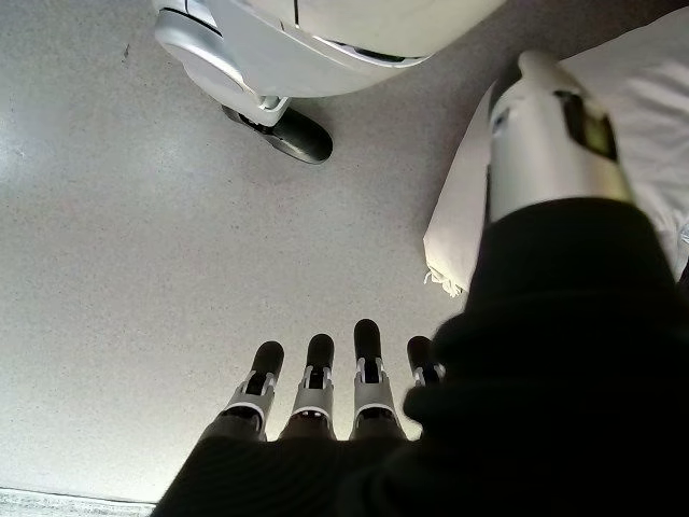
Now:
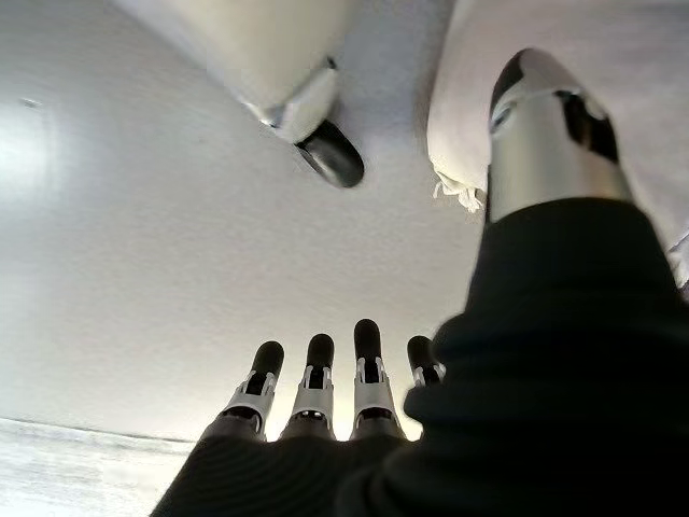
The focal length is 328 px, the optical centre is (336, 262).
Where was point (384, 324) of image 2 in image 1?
hidden
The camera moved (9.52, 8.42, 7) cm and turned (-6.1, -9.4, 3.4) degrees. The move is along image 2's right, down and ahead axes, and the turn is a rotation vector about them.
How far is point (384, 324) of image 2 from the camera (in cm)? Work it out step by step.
In image 1: hidden, so can't triangulate
Estimated depth ≈ 56.6 cm
